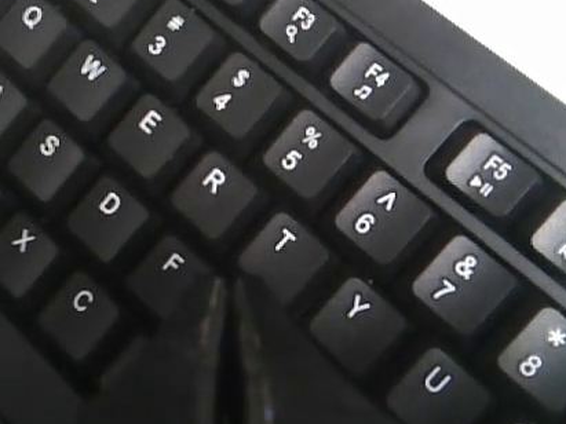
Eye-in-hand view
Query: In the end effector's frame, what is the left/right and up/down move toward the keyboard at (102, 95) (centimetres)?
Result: Move 2.7 centimetres left and 3.7 centimetres up.
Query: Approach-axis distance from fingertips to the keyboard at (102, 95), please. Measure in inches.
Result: Approx. 1.7 inches.
